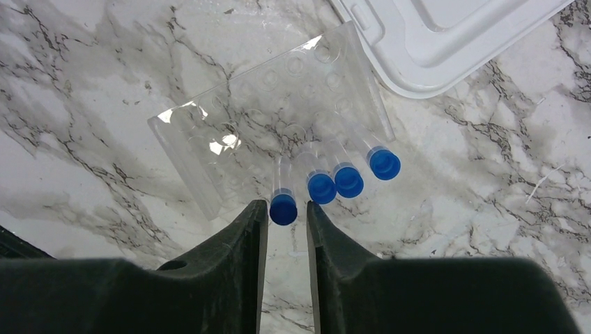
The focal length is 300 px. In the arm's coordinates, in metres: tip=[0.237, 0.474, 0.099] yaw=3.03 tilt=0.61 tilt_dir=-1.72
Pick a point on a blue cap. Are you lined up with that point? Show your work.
Blue cap: at (284, 210)
Going straight down, the gripper lands at: (286, 207)
Gap right in the picture ≈ -0.001 m
Gap up in the picture ≈ 0.001 m
Picture right, in the arm's axes = (cos(yaw), sin(yaw)) = (cos(3.03), sin(3.03)) = (-0.994, 0.111)
Picture up, in the arm's axes = (-sin(yaw), cos(yaw)) = (-0.111, -0.994)
Move = gap right · picture right + gap up · picture up = -0.001 · (-0.994, 0.111) + 0.001 · (-0.111, -0.994) = (0.001, -0.001) m
Goal = tip + move = (0.237, 0.474) + (0.001, -0.001) = (0.238, 0.473) m
Distance to move = √(0.001² + (-0.001)²) = 0.001 m
Lined up (within 0.02 m)? 0.001 < 0.02, so yes
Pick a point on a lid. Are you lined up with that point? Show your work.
Lid: at (429, 38)
Going straight down, the gripper lands at: (286, 207)
Gap right in the picture ≈ 0.091 m
Gap up in the picture ≈ 0.086 m
Picture right, in the arm's axes = (cos(yaw), sin(yaw)) = (cos(3.03), sin(3.03)) = (-0.994, 0.111)
Picture up, in the arm's axes = (-sin(yaw), cos(yaw)) = (-0.111, -0.994)
Move = gap right · picture right + gap up · picture up = 0.091 · (-0.994, 0.111) + 0.086 · (-0.111, -0.994) = (-0.100, -0.075) m
Goal = tip + move = (0.237, 0.474) + (-0.100, -0.075) = (0.137, 0.399) m
Distance to move = √((-0.100)² + (-0.075)²) = 0.125 m
Lined up (within 0.02 m)? 0.125 ≥ 0.02, so no
